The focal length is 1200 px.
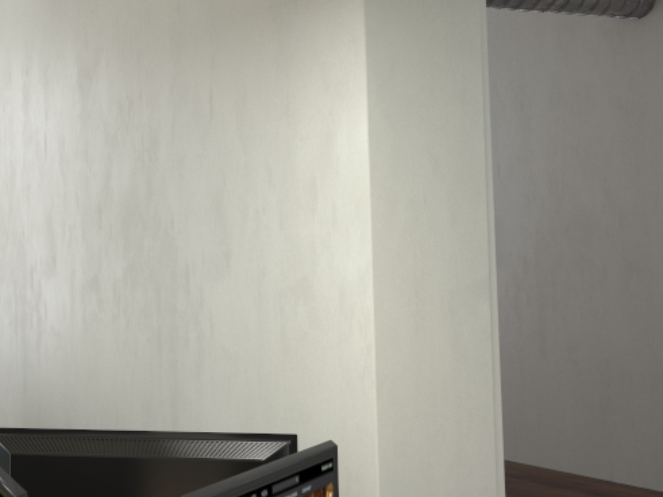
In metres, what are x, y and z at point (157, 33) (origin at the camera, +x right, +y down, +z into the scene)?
(-0.84, -1.07, 5.95)

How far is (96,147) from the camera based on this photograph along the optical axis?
6555mm

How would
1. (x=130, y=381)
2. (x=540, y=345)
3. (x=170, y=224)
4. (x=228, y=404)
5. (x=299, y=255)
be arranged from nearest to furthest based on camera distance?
1. (x=299, y=255)
2. (x=228, y=404)
3. (x=170, y=224)
4. (x=130, y=381)
5. (x=540, y=345)

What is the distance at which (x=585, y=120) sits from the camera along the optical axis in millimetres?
10175

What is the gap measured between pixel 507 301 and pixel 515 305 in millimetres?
94

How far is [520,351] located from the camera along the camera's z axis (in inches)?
424

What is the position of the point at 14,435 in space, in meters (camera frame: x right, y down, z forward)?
(-0.81, 0.50, 3.07)

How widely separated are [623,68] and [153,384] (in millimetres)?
5273

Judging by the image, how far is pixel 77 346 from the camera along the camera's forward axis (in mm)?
6799

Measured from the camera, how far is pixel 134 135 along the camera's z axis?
617 centimetres

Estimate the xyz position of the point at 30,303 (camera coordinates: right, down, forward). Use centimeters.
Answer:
(-185, 36, 739)

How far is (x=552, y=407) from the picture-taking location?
10517 mm

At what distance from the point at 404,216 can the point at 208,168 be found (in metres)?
1.20

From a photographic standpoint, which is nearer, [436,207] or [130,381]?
[436,207]

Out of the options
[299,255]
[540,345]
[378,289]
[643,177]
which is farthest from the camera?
[540,345]

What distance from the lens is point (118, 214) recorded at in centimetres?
634

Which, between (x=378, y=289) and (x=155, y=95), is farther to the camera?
(x=155, y=95)

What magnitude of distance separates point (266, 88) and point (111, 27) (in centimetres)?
159

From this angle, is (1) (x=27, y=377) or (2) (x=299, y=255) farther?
(1) (x=27, y=377)

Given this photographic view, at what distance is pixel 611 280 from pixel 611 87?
146cm

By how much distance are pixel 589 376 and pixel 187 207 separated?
5.29 m

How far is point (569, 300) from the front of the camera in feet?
34.0

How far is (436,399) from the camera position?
478cm
